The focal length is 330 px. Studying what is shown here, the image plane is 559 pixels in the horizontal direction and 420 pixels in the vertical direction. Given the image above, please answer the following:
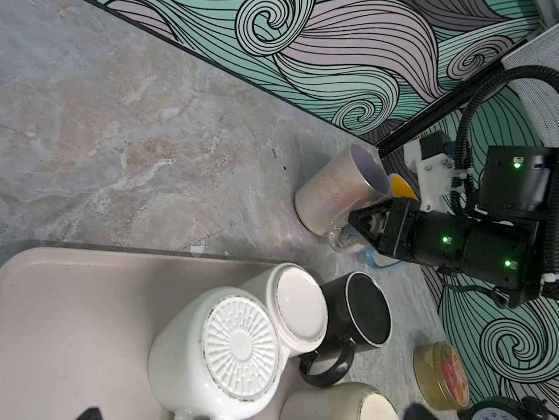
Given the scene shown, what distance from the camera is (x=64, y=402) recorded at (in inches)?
8.87

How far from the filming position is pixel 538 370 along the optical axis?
65.3 cm

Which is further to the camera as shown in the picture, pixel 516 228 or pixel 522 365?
pixel 522 365

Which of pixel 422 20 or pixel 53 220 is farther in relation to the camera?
pixel 422 20

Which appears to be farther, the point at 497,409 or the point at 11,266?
the point at 497,409

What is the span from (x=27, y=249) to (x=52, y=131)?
0.416 ft

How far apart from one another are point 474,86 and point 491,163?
565mm

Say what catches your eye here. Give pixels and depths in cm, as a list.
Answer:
- round tin [443, 376]: 53.2 cm

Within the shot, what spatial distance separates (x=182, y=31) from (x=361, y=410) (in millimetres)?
540

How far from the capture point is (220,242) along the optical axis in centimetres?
39.8

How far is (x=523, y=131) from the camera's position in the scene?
2.401 ft

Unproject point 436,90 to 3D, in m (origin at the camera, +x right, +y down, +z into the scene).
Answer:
(0.356, -0.252, 0.815)

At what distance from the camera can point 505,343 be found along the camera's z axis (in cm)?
69.3

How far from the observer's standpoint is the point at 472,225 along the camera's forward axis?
35.6 centimetres

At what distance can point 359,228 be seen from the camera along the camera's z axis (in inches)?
18.09

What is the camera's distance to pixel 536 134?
2.350 feet

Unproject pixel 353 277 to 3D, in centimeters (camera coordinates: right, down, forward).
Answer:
(7.9, 7.1, 37.4)

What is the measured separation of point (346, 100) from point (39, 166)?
0.630 meters
